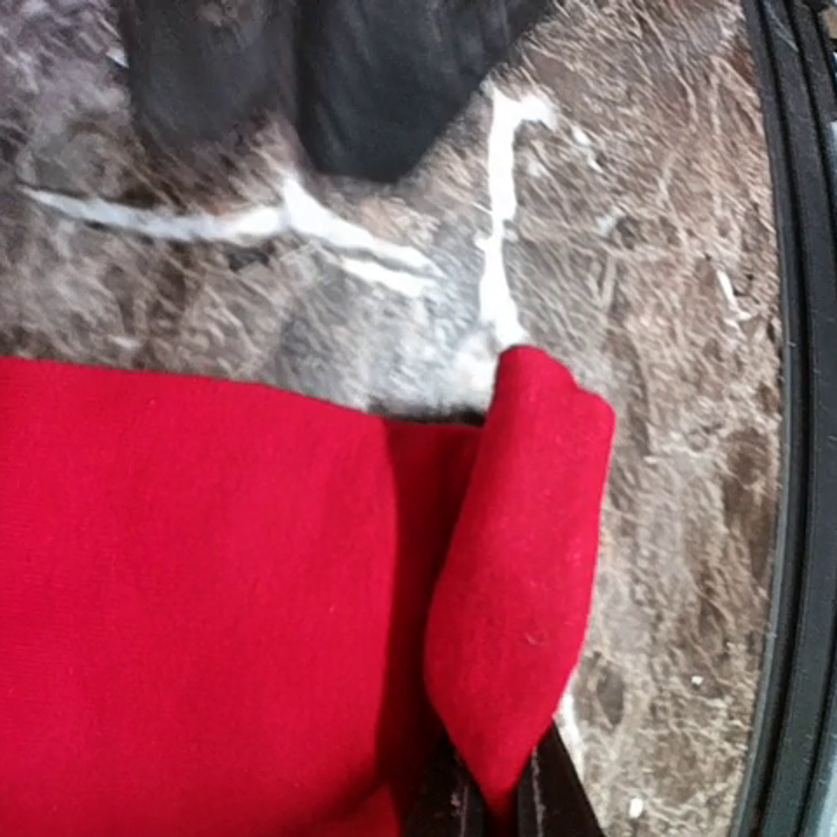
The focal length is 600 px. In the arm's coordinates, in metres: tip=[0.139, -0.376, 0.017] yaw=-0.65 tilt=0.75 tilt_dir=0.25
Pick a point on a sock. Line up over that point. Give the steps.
Sock: pixel (529, 593)
Where the gripper would land: (473, 719)
Gap right in the image ≈ -0.006 m (measured in the arm's xy plane; from this camera angle, the point appears right of the landing spot)
Gap up in the image ≈ 0.026 m
Image right, in the arm's axes = (cos(yaw), sin(yaw)) = (cos(-0.65), sin(-0.65)) = (0.796, -0.605)
Image up, in the arm's axes = (-sin(yaw), cos(yaw)) = (0.605, 0.796)
Move = gap right · image right + gap up · image up = -0.006 · (0.796, -0.605) + 0.026 · (0.605, 0.796) = (0.011, 0.024) m
Goal = tip + move = (0.139, -0.376) + (0.011, 0.024) = (0.150, -0.352) m
Distance to move = √(0.011² + 0.024²) = 0.026 m
Lined up before moving (within 0.02 m)? 0.026 ≥ 0.02, so no
